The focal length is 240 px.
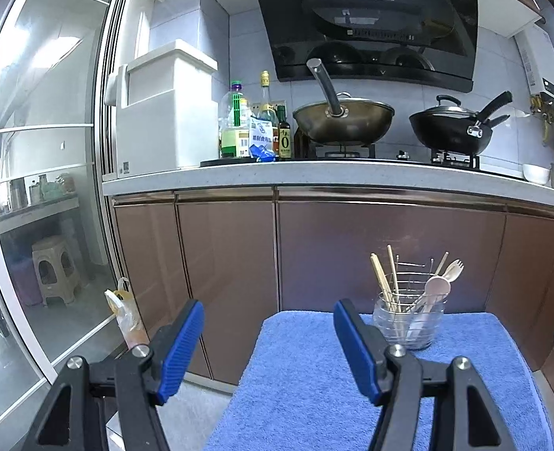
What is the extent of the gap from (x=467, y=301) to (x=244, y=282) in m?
0.582

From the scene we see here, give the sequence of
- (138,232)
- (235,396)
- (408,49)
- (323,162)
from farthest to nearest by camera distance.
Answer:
(408,49), (138,232), (323,162), (235,396)

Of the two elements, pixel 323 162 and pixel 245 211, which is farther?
pixel 245 211

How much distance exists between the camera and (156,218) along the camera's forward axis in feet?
1.966

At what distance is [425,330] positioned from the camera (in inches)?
14.35

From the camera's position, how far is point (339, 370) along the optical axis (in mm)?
364

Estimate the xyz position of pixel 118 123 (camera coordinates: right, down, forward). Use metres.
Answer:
(-0.462, -0.307, 0.559)

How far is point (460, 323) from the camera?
0.415 metres

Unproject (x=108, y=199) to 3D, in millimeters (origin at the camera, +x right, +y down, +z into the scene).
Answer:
(-647, -107, 774)

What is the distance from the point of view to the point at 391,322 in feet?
1.255

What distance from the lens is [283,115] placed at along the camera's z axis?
93.7 cm

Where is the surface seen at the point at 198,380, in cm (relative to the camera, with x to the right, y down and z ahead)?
(-29.8, 59.0, 75.9)

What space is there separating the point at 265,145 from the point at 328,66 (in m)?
0.478

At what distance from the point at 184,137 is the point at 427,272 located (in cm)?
66.1

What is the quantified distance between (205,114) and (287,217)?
40.4 cm

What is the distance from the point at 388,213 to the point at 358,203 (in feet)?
0.217

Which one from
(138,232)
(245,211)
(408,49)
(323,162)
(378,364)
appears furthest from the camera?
(408,49)

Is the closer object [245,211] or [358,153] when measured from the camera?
[245,211]

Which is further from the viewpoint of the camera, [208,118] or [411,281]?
[208,118]

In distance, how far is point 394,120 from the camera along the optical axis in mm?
885

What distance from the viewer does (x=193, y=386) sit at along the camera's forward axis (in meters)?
0.781

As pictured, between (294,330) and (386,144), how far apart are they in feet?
2.748

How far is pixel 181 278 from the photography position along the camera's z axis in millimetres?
630
